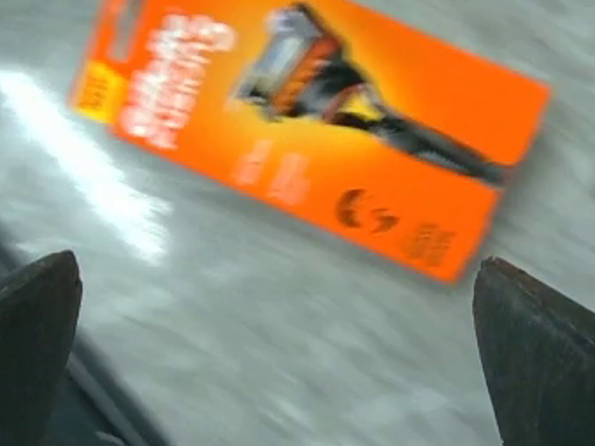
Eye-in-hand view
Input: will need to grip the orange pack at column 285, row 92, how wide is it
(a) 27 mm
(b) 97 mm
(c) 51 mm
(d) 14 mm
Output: b
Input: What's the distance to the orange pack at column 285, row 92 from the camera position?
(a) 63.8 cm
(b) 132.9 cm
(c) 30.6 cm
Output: c
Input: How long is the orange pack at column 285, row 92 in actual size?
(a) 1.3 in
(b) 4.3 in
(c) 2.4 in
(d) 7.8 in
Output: d
